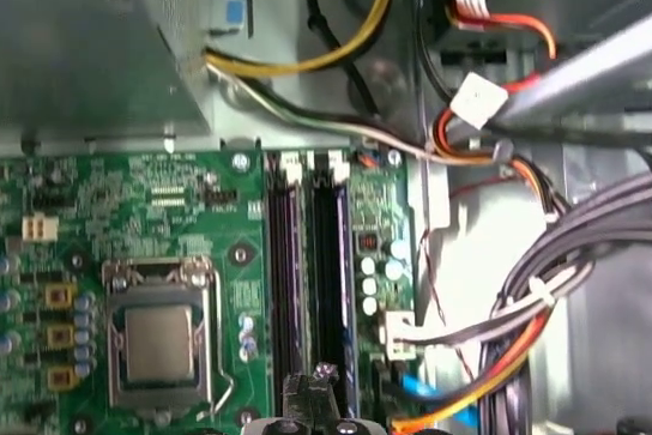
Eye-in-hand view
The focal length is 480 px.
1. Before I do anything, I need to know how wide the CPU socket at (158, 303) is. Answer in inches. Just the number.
1.8
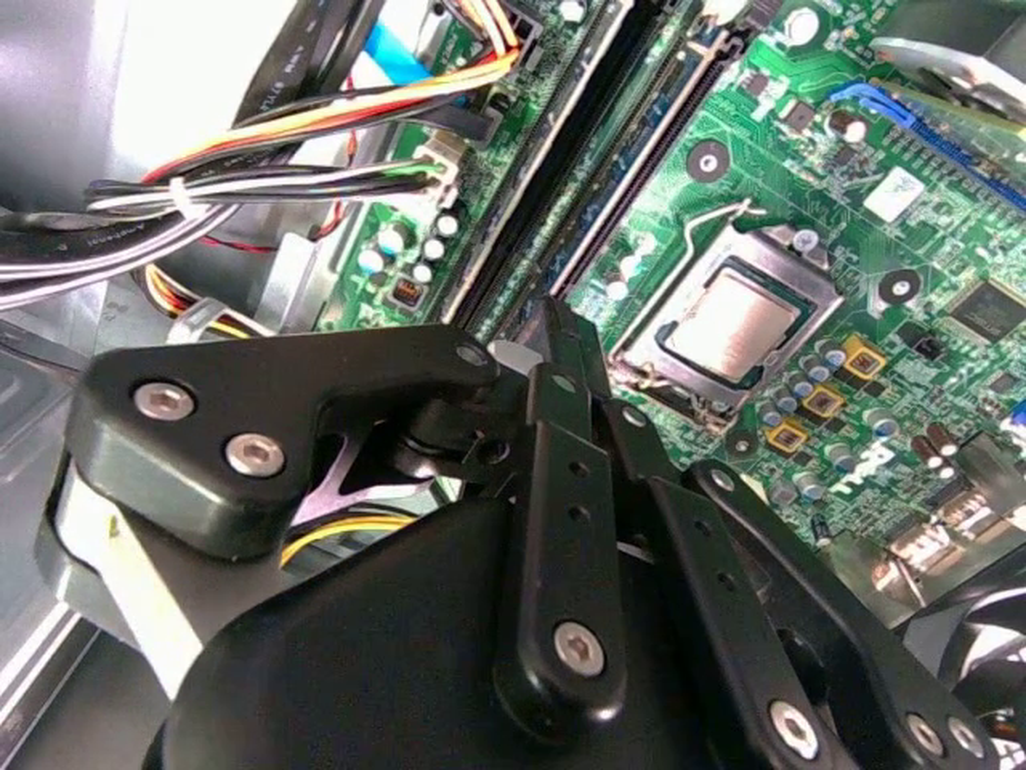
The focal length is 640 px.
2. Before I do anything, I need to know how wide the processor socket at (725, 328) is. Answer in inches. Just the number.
2.6
